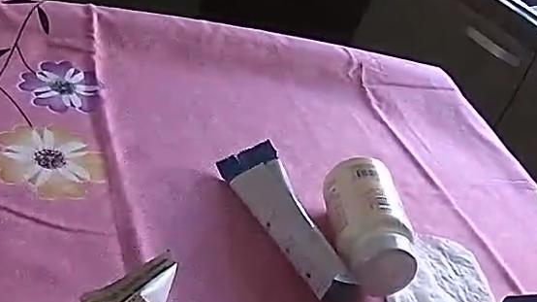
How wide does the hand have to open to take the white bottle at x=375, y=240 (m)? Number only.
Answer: 0.043
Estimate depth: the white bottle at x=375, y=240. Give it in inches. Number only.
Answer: 12.7
